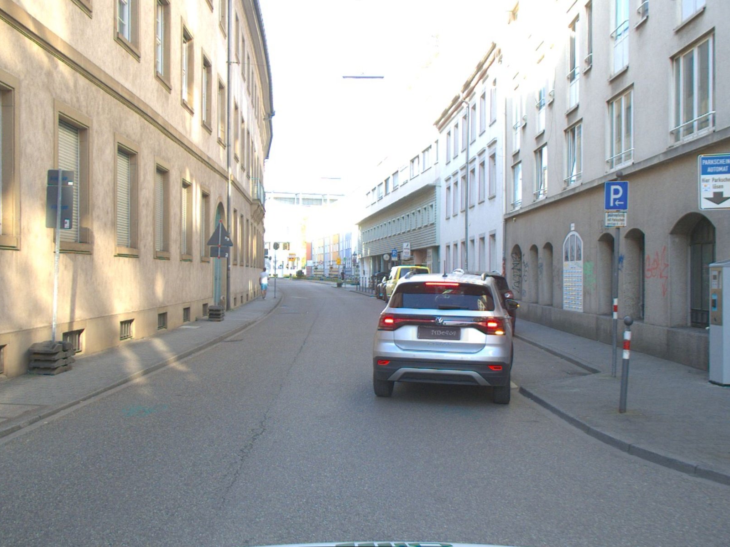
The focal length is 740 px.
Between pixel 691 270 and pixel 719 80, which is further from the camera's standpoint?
pixel 691 270

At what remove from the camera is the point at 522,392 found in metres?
10.0

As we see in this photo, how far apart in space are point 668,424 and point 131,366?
7880 mm

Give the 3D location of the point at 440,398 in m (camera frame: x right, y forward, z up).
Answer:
(0.94, 9.15, -1.47)

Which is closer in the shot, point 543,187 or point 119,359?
point 119,359

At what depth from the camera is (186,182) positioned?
22.2m

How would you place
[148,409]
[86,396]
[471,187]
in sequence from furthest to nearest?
[471,187] > [86,396] > [148,409]

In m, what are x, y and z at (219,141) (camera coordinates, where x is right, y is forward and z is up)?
(-5.31, 26.74, 4.59)

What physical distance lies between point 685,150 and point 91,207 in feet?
34.7

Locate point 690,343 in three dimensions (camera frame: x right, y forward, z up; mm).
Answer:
(5485, 12473, -1126)

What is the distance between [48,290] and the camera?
11.8m

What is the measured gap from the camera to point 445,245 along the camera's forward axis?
42.0 m

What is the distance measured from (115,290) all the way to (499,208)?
1761 cm

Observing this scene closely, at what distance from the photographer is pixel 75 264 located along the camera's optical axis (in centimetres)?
1289

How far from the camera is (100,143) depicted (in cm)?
1413

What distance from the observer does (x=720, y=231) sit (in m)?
11.3

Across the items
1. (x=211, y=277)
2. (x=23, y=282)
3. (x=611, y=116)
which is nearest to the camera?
(x=23, y=282)

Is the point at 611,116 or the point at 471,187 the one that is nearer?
the point at 611,116

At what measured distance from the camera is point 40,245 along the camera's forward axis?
37.7 ft

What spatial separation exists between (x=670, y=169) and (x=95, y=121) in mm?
10673

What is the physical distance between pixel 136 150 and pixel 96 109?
255 centimetres

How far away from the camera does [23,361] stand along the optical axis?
10634 millimetres

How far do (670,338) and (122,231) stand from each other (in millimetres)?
11226
